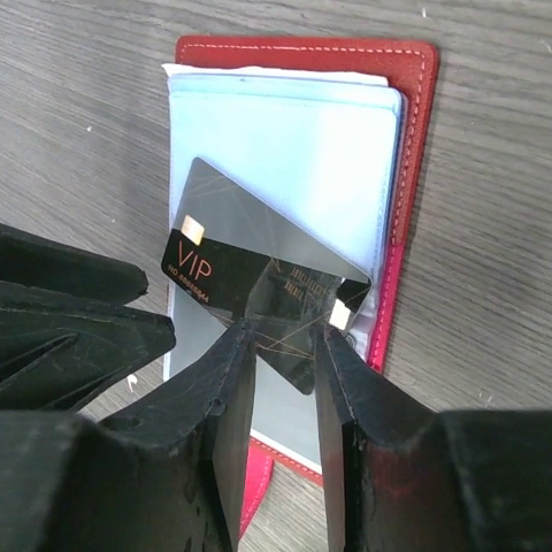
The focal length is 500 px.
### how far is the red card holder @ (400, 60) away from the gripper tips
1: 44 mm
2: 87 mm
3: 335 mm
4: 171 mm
2: 87 mm

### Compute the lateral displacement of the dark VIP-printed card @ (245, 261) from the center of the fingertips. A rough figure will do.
left by 15 mm

